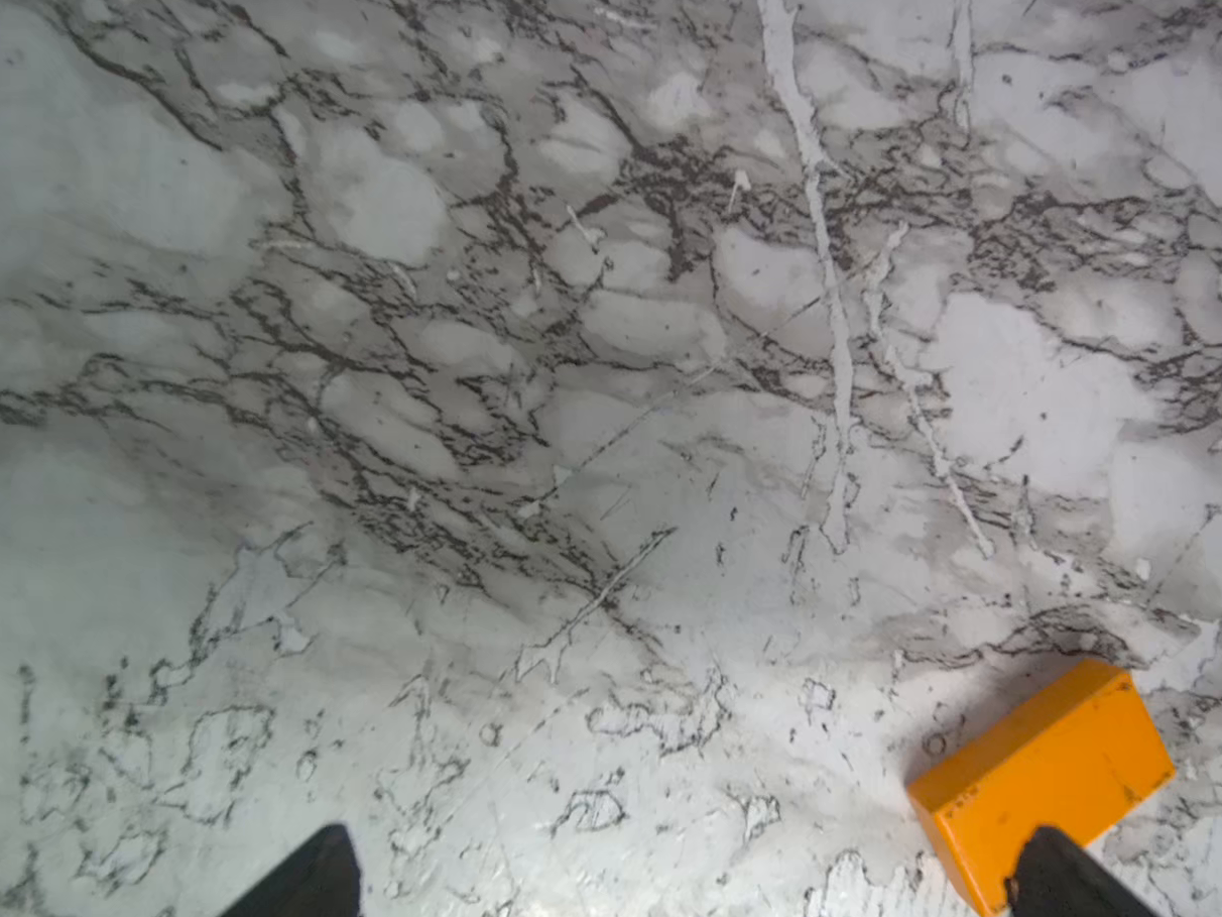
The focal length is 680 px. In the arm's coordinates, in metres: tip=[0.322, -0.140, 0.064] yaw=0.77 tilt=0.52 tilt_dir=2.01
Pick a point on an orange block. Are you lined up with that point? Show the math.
Orange block: at (1063, 769)
Spot straight below the gripper: (630, 727)
Error right in the image ~ 0.098 m
Error up in the image ~ -0.011 m
Image right, in the arm's axes = (cos(yaw), sin(yaw)) = (cos(0.77), sin(0.77)) = (0.718, 0.696)
Image up, in the arm's axes = (-sin(yaw), cos(yaw)) = (-0.696, 0.718)
Move = error right * image right + error up * image up = 0.098 * (0.718, 0.696) + (-0.011) * (-0.696, 0.718) = (0.078, 0.060) m
Goal = tip + move = (0.322, -0.140) + (0.078, 0.060) = (0.400, -0.080) m
Distance to move = sqrt(0.078**2 + 0.060**2) = 0.098 m
Lined up (within 0.02 m)? 0.098 >= 0.02, so no
